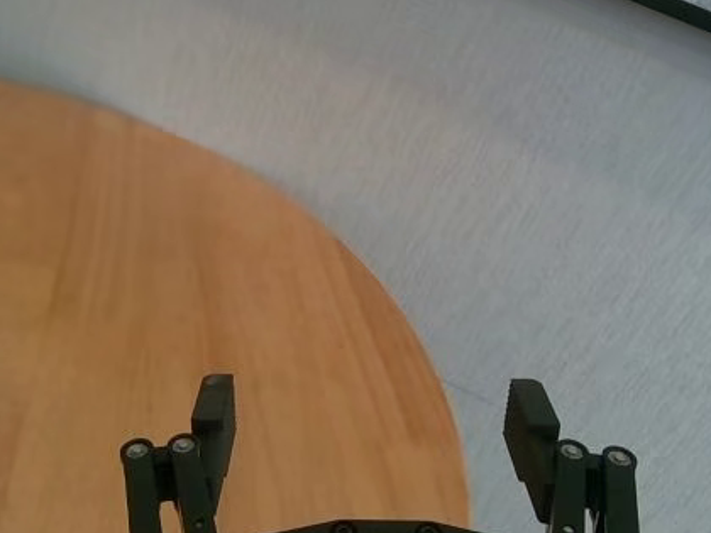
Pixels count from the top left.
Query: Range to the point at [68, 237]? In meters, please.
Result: The depth is 0.408 meters.
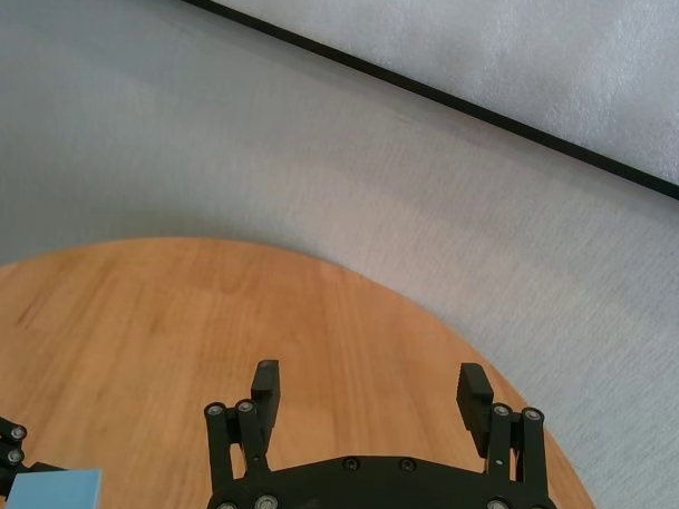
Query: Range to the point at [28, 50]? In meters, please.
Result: The depth is 0.655 meters.
